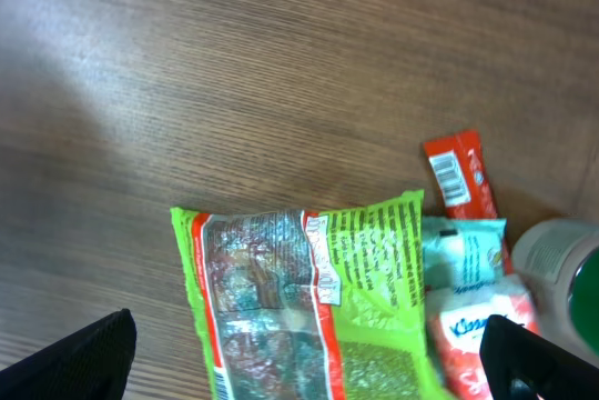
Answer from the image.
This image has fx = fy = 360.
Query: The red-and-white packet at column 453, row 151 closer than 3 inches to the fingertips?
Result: No
